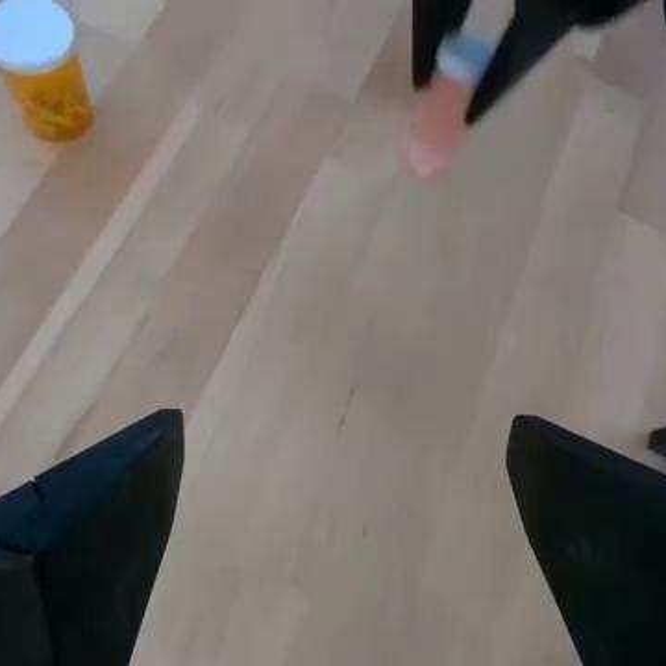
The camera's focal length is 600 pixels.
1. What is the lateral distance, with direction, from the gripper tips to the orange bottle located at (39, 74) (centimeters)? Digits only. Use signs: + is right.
-14.1
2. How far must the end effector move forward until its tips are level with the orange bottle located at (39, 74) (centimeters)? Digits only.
23.5
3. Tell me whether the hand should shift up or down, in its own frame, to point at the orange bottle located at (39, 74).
up
